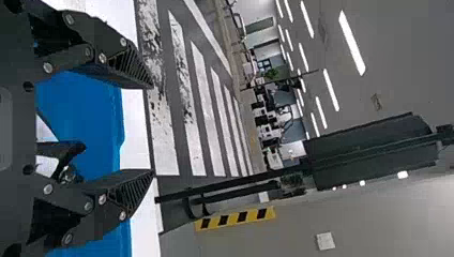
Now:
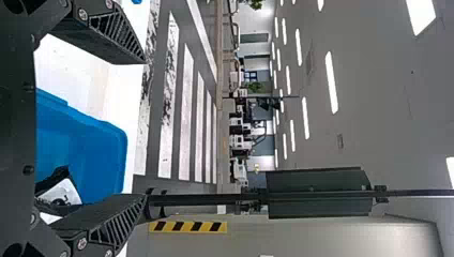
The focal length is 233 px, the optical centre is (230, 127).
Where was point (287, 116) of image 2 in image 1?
[310, 93]
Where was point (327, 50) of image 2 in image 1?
[338, 11]
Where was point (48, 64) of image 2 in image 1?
out of view
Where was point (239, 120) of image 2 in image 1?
[262, 110]
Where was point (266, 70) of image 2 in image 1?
[278, 55]
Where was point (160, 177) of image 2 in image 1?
[195, 175]
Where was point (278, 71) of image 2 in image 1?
[291, 51]
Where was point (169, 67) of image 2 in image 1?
[180, 66]
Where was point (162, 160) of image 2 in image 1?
[193, 158]
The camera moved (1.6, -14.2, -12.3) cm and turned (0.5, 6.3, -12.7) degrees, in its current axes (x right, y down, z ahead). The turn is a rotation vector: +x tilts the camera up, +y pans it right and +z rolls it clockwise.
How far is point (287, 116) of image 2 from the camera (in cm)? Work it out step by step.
In image 1: (310, 93)
Lens distortion: small
Corrected for the turn = (310, 93) rotated by (-0.5, -6.3, 12.7) degrees = (287, 111)
Shift in y = 111 - 116 = -5 px, too small to triangulate
Estimated depth ≈ 806.2 cm
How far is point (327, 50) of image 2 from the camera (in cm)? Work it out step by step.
In image 1: (338, 11)
Lens distortion: small
Corrected for the turn = (338, 11) rotated by (-0.5, -6.3, 12.7) degrees = (329, 41)
Shift in y = 41 - 50 = -9 px, too small to triangulate
Estimated depth ≈ 486.1 cm
